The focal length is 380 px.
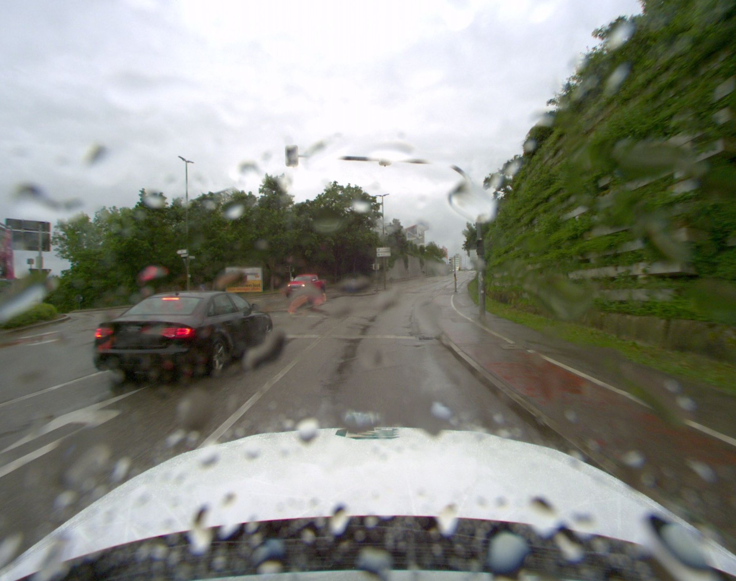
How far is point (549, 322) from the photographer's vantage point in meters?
12.2

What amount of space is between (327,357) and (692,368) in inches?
241

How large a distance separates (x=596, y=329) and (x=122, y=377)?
33.8ft

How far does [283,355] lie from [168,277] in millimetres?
39305

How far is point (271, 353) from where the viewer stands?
8425mm

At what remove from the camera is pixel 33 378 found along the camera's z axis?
6.17 m

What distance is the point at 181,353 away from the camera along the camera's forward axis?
5.50 m

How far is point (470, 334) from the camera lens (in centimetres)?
1010

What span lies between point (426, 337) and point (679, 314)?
17.9 feet

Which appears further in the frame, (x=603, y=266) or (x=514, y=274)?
(x=514, y=274)

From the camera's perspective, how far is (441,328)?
1170 cm

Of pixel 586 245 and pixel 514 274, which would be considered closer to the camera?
pixel 586 245

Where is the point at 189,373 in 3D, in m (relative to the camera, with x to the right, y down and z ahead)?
(-2.55, 1.16, 5.44)

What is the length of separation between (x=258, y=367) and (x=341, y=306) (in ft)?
53.3

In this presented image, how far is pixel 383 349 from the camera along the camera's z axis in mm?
8716

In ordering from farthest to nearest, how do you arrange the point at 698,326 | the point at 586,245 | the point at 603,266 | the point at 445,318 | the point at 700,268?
1. the point at 445,318
2. the point at 586,245
3. the point at 603,266
4. the point at 700,268
5. the point at 698,326

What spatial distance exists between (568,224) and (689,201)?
19.8 ft

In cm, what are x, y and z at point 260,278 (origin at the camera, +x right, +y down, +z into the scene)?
(-1159, -123, 4088)

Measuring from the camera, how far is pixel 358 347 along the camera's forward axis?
9.05 m

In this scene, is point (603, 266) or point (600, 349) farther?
point (603, 266)

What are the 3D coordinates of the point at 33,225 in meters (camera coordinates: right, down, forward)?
(-16.01, -3.08, 18.03)

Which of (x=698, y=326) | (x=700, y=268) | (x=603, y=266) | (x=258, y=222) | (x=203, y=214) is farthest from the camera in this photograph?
(x=258, y=222)

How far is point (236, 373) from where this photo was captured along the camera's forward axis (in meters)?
6.49
